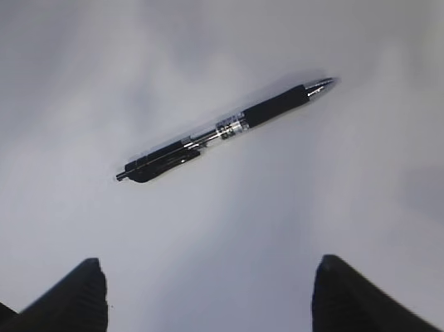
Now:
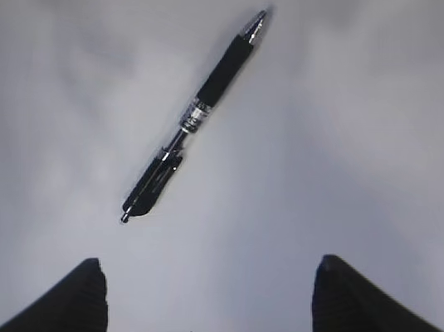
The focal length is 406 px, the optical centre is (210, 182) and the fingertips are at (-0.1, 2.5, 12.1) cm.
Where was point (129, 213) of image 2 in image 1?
[127, 174]
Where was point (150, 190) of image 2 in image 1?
[156, 165]
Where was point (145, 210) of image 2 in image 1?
[142, 180]
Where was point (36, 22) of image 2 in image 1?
out of view
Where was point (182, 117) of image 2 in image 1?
[221, 121]
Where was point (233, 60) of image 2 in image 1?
[288, 101]
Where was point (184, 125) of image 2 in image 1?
[220, 129]
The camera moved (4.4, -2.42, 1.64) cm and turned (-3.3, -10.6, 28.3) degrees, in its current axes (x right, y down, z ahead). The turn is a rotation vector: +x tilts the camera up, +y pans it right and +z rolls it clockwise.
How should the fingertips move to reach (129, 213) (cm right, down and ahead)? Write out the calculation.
Match in image 1: (127, 174)
Lens distortion: small
Without the rotation = (127, 174) rotated by (3.3, 10.6, -28.3) degrees = (201, 173)
Shift in x = 201 - 129 = 72 px
Pixels from centre = 201 - 210 = -9 px
Depth = (focal length · move right - pixels from centre · move ahead) / shift = (406 · 4.4 - (-9) · 1.64) / 72 = (1786.4 - (-14.76)) / 72 = 1801.16 / 72 = 25.0 cm
Right of the camera = (x - centre x) · depth / focal length = (129 - 210) · 25.0 / 406 = -5.0 cm
Down from the camera = (y - centre y) · depth / focal length = (213 - 182) · 25.0 / 406 = 1.9 cm
Offset = (right, down, depth) - fingertips = (-5.0, 1.9, 25.0) - (-0.1, 2.5, 12.1) = (-4.9, -0.6, 12.9) cm
Between the fingers? no
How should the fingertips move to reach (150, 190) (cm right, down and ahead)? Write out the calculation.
Match in image 1: (156, 165)
Lens distortion: small
Without the rotation = (156, 165) rotated by (3.3, 10.6, -28.3) degrees = (221, 152)
Shift in x = 221 - 150 = 71 px
Pixels from centre = 221 - 210 = 11 px
Depth = (focal length · move right - pixels from centre · move ahead) / shift = (406 · 4.4 - 11 · 1.64) / 71 = (1786.4 - 18.04) / 71 = 1768.36 / 71 = 24.9 cm
Right of the camera = (x - centre x) · depth / focal length = (150 - 210) · 24.9 / 406 = -3.7 cm
Down from the camera = (y - centre y) · depth / focal length = (190 - 182) · 24.9 / 406 = 0.5 cm
Offset = (right, down, depth) - fingertips = (-3.7, 0.5, 24.9) - (-0.1, 2.5, 12.1) = (-3.6, -2.0, 12.8) cm
Between the fingers? no
